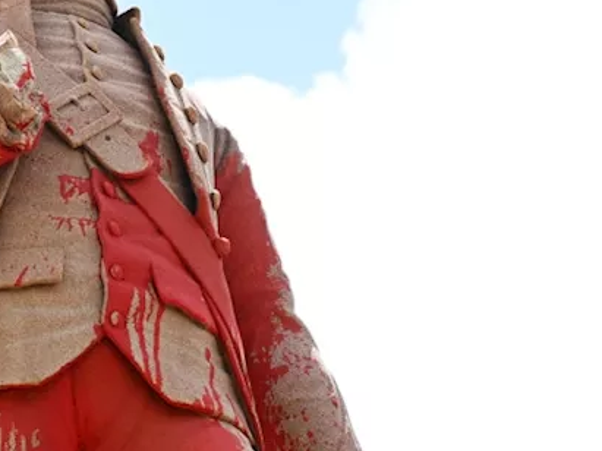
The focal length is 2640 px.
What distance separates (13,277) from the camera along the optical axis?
14.7 ft

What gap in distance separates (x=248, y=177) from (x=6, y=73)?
33.1 inches

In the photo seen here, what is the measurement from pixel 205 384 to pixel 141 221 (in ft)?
1.11

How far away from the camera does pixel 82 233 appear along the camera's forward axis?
179 inches

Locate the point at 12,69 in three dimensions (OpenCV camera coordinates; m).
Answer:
(-0.49, -0.26, 4.44)

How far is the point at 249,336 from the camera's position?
491 cm

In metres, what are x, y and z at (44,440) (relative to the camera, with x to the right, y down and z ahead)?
(-0.43, 0.36, 4.37)

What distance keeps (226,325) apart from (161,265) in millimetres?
166

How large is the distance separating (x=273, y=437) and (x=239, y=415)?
28 cm

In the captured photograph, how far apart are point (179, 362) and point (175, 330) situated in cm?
7

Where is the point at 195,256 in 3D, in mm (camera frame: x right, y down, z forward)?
(-187, 56, 4684)

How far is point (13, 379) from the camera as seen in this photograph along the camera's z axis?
14.3 feet

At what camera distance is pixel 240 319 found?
495cm

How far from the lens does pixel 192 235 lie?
4.71 metres

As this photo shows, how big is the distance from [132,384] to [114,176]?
1.42 feet

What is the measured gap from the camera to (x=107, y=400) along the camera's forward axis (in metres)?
4.43

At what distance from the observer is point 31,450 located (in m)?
4.36

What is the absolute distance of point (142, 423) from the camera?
14.5ft
